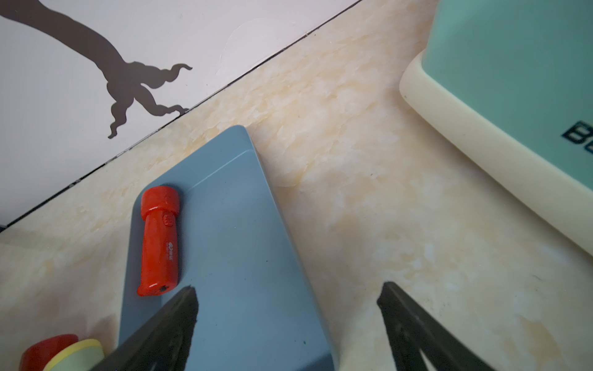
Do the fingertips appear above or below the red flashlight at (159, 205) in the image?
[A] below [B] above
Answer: A
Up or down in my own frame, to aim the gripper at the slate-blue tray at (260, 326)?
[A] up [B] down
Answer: B
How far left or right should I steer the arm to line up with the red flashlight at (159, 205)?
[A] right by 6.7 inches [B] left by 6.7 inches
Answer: B
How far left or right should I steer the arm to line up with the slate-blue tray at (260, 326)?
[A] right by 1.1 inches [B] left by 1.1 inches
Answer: B
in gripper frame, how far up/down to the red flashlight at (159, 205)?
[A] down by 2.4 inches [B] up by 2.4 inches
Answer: A
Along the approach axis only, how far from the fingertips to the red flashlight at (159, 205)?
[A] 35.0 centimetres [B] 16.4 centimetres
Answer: B
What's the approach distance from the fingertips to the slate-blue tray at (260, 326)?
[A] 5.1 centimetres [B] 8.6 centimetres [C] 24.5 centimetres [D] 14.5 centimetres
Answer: A
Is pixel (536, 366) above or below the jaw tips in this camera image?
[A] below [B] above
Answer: A
